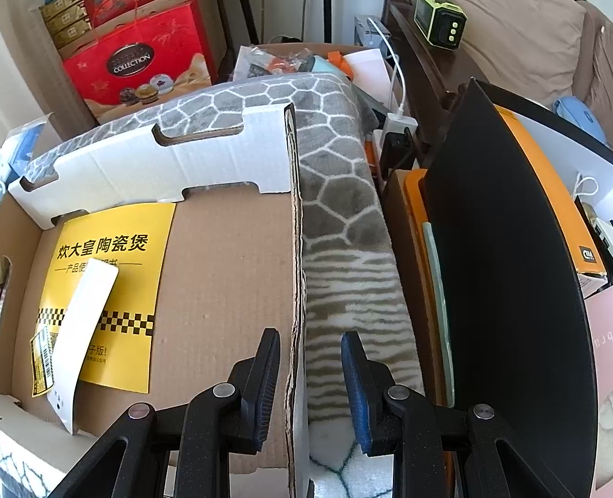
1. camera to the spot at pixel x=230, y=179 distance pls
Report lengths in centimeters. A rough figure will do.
About 17 centimeters from the camera.
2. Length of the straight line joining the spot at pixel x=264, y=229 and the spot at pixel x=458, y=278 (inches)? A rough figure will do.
Just about 5 inches.
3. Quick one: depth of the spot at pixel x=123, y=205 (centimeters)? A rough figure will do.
Its depth is about 18 centimeters.
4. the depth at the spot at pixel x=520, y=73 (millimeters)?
I'd estimate 481 millimeters.
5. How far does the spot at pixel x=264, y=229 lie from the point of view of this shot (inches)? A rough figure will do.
It's 7 inches away.
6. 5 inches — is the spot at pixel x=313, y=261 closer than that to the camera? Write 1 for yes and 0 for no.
0
